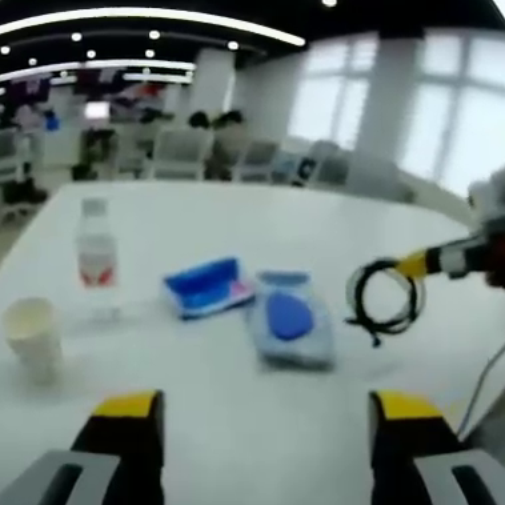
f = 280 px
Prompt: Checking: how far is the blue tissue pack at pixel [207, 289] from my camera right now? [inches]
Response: 17.4

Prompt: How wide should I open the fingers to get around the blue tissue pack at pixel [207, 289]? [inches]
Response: 3.0

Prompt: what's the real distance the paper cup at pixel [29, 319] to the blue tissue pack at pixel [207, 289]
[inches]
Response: 10.7

